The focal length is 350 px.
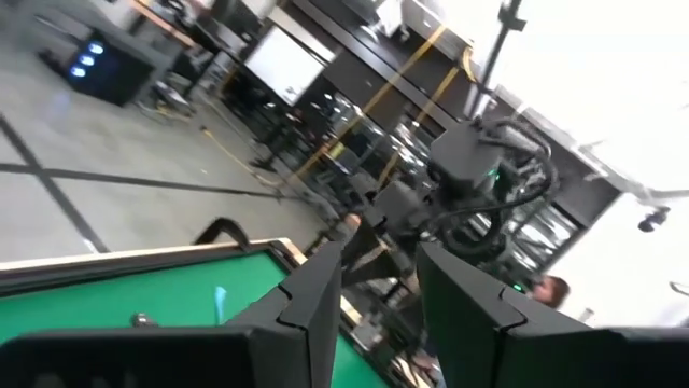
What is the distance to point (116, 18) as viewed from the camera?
8.990 feet

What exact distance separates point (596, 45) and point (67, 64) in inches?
171.00

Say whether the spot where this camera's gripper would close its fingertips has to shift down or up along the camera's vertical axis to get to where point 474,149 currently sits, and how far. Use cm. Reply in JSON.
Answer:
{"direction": "up", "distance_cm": 6.4}

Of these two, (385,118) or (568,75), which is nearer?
(568,75)

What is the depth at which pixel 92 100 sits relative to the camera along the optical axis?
264.6 cm

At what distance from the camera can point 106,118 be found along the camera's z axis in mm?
2587

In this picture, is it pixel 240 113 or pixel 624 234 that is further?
pixel 240 113

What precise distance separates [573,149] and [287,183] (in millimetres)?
3765

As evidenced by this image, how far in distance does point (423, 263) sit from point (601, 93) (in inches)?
170.27

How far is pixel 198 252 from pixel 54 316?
26.3 cm

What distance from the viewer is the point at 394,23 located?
480.4 centimetres

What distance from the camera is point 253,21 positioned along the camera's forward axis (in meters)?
3.494

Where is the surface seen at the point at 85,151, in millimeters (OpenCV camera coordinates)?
(-1590, -278, 2091)

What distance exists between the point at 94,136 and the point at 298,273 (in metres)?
2.802

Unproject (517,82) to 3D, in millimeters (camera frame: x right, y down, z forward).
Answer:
(2066, -1403, 4233)

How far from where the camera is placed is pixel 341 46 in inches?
193.57

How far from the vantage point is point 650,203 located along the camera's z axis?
4137 millimetres

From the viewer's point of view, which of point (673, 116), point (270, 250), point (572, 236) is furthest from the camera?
point (572, 236)

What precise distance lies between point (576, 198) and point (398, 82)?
9.194 ft

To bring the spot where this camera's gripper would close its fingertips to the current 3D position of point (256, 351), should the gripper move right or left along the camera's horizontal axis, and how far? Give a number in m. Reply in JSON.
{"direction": "left", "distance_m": 0.019}

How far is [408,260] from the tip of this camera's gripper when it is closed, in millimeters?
277

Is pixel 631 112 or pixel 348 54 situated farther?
pixel 348 54

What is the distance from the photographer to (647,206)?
4.165 m

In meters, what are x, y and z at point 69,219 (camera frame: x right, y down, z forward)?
(-1.278, 0.100, 1.582)

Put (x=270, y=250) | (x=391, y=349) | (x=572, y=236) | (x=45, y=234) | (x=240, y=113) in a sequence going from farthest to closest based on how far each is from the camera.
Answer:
(x=240, y=113) → (x=572, y=236) → (x=45, y=234) → (x=270, y=250) → (x=391, y=349)

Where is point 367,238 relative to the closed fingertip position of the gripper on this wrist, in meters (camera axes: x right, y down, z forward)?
(0.012, 0.028, 0.287)

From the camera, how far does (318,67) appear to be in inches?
192.08
